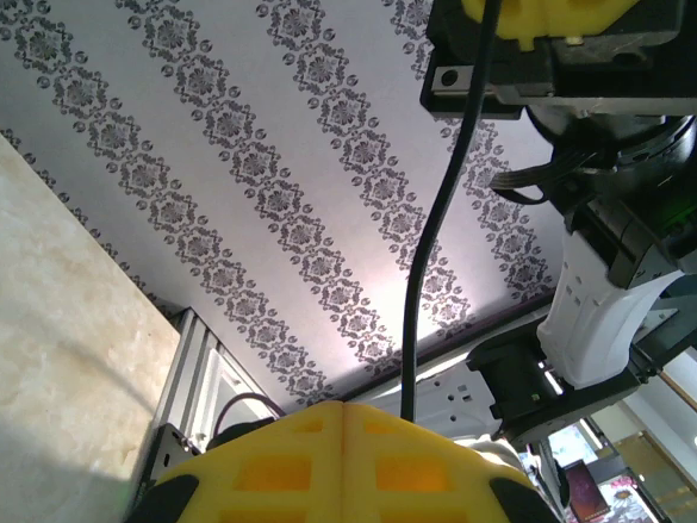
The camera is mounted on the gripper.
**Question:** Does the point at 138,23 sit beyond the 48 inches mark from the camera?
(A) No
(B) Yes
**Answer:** A

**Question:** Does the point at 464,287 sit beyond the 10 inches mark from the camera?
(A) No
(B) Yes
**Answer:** B

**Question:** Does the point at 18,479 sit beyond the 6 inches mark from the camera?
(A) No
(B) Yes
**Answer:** B

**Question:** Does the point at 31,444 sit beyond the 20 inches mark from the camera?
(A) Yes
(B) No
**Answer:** B

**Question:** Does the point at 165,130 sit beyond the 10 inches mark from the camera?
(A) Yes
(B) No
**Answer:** A

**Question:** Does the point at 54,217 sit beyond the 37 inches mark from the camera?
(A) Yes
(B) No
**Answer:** B

